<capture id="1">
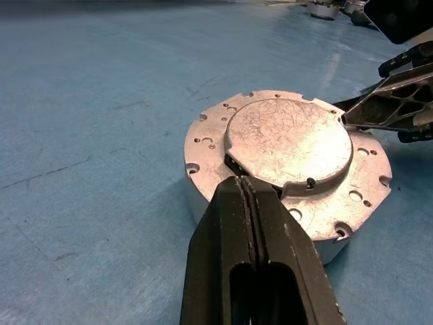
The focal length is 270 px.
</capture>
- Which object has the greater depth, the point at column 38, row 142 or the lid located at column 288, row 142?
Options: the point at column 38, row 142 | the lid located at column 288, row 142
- the point at column 38, row 142
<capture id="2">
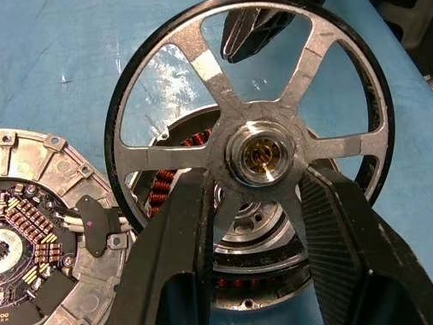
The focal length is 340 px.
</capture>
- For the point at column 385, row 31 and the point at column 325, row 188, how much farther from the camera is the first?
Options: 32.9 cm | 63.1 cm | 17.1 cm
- 17.1 cm
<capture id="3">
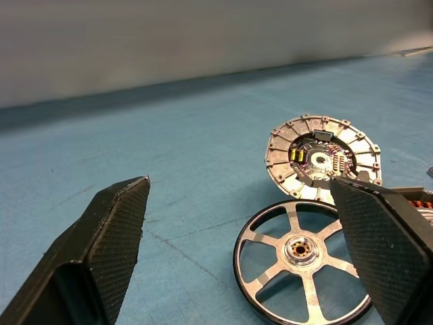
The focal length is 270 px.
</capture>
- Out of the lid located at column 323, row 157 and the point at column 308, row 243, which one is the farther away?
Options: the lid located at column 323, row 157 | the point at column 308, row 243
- the lid located at column 323, row 157
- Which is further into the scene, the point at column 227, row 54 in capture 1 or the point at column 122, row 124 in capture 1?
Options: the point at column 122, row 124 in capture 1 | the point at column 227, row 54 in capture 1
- the point at column 227, row 54 in capture 1
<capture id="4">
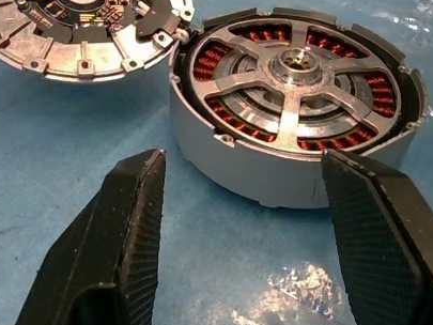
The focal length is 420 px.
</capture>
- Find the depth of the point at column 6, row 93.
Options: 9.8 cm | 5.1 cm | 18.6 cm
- 18.6 cm
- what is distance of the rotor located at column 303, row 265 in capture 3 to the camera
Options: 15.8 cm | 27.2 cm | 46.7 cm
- 15.8 cm
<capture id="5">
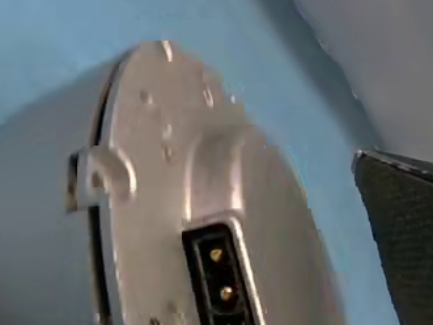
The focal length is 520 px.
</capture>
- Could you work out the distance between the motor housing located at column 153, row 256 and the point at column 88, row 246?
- 0.9 cm
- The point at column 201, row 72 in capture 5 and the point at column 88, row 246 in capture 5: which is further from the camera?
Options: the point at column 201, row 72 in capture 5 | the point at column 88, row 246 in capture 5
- the point at column 201, row 72 in capture 5
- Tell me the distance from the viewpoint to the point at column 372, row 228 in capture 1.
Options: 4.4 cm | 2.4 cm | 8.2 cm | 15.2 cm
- 15.2 cm
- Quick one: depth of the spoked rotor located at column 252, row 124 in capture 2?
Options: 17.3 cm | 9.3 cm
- 9.3 cm
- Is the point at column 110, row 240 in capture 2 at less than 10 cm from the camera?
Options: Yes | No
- No
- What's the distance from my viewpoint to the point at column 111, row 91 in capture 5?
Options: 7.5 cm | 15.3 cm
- 7.5 cm
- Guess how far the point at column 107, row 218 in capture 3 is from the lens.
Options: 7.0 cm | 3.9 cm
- 7.0 cm
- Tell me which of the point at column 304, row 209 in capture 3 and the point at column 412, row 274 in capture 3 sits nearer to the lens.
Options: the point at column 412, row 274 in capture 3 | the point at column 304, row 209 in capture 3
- the point at column 412, row 274 in capture 3
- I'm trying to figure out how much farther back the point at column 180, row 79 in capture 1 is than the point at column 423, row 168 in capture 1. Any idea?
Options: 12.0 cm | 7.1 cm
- 7.1 cm
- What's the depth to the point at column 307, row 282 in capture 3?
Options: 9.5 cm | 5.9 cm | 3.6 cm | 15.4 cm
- 15.4 cm
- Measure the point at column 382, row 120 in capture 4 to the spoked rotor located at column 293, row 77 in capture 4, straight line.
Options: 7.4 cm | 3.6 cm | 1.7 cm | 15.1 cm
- 3.6 cm
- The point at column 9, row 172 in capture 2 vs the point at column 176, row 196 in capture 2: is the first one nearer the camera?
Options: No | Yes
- No
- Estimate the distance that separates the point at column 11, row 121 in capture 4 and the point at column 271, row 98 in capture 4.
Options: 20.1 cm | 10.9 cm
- 10.9 cm
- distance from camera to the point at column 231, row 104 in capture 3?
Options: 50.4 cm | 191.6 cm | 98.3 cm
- 50.4 cm
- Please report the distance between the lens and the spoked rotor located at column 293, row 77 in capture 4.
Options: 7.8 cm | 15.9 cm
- 15.9 cm
